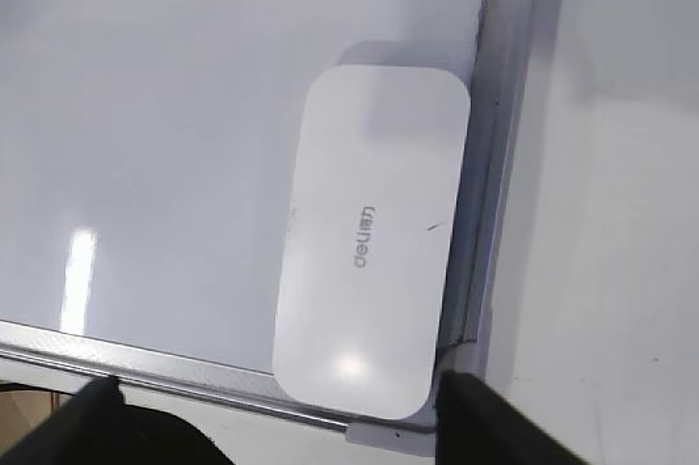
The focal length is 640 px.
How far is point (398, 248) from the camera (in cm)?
23.3
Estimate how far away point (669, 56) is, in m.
0.25
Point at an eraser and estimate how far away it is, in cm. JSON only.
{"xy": [375, 240], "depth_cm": 23.5}
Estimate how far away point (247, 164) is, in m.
0.28
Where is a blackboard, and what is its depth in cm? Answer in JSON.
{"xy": [55, 186], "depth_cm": 30.9}
